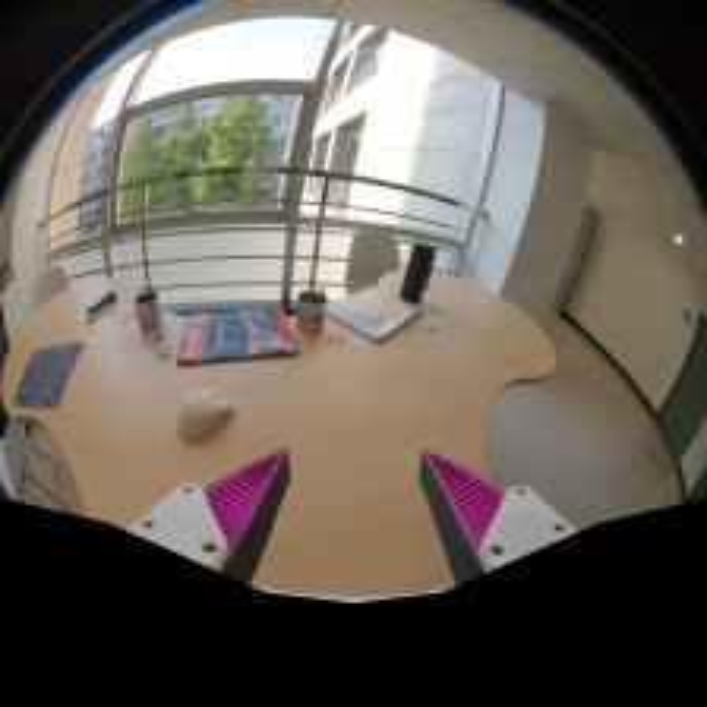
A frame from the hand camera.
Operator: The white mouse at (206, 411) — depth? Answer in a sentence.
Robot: Along the camera's viewing axis, the white mouse at (206, 411) is 0.398m out.
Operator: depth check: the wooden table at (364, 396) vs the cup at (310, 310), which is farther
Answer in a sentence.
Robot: Looking at the wooden table at (364, 396) and the cup at (310, 310), the one further back is the cup.
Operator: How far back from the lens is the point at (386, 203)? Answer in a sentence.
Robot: From where the picture was taken, the point at (386, 203) is about 1.867m away.
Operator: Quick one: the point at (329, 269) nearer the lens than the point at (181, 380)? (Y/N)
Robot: N
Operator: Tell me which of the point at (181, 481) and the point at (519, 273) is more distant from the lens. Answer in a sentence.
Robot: Looking at the point at (181, 481) and the point at (519, 273), the one further back is the point at (519, 273).
